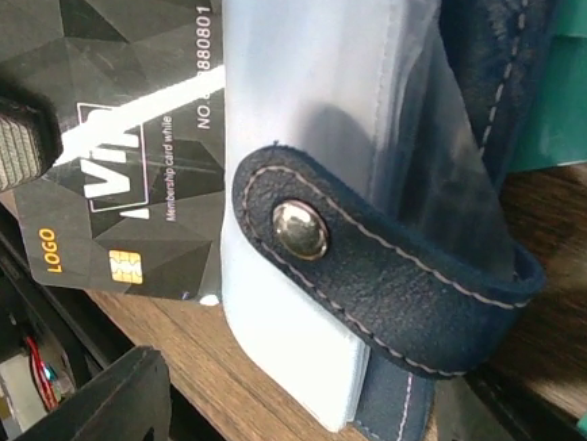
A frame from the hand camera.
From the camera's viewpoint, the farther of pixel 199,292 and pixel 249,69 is pixel 199,292.
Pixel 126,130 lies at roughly 11.9 cm from the camera.
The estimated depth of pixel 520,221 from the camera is 7.6 cm.
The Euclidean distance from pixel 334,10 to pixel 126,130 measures 6.7 cm.
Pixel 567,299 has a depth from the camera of 7.6 cm.
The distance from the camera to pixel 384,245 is 6.7 cm.
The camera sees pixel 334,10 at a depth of 6.9 cm.
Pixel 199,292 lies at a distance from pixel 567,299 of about 9.5 cm.
